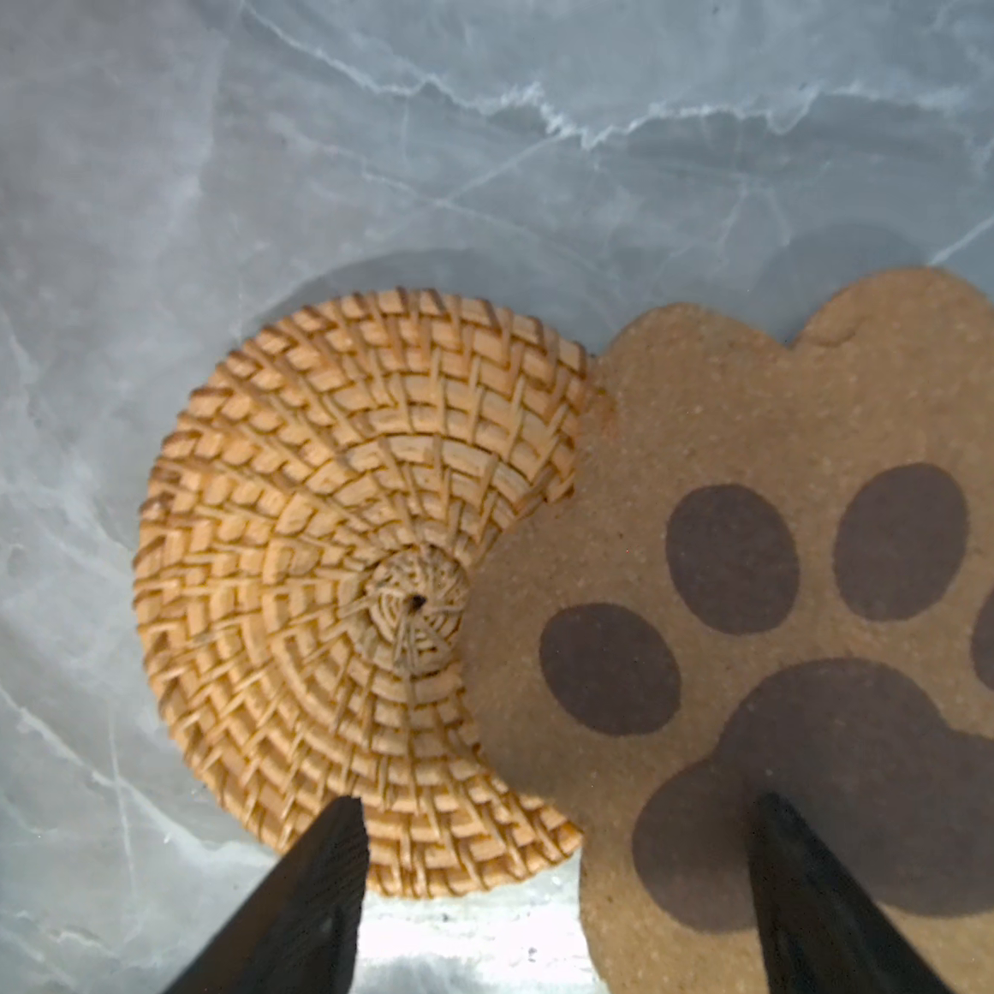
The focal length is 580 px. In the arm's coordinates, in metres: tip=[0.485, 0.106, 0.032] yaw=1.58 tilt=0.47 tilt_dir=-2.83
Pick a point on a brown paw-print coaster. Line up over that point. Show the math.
Brown paw-print coaster: at (850, 597)
Where the gripper would land: (563, 811)
Error right in the image ≈ 0.047 m
Error up in the image ≈ 0.035 m
Image right, in the arm's axes = (cos(yaw), sin(yaw)) = (cos(1.58), sin(1.58)) = (-0.009, 1.000)
Image up, in the arm's axes = (-sin(yaw), cos(yaw)) = (-1.000, -0.009)
Move = error right × image right + error up × image up = 0.047 × (-0.009, 1.000) + 0.035 × (-1.000, -0.009) = (-0.035, 0.047) m
New position = tip + move = (0.485, 0.106) + (-0.035, 0.047) = (0.450, 0.153) m
Distance to move = √((-0.035)² + 0.047²) = 0.059 m
Lined up already (within 0.02 m)? 0.059 ≥ 0.02, so no
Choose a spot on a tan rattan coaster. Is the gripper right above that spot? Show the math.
Tan rattan coaster: at (371, 440)
Where the gripper would land: (563, 811)
Error right in the image ≈ -0.037 m
Error up in the image ≈ 0.060 m
Image right, in the arm's axes = (cos(yaw), sin(yaw)) = (cos(1.58), sin(1.58)) = (-0.009, 1.000)
Image up, in the arm's axes = (-sin(yaw), cos(yaw)) = (-1.000, -0.009)
Move = error right × image right + error up × image up = -0.037 × (-0.009, 1.000) + 0.060 × (-1.000, -0.009) = (-0.060, -0.038) m
New position = tip + move = (0.485, 0.106) + (-0.060, -0.038) = (0.425, 0.068) m
Distance to move = √((-0.060)² + (-0.038)²) = 0.071 m
Lined up (within 0.02 m)? 0.071 ≥ 0.02, so no
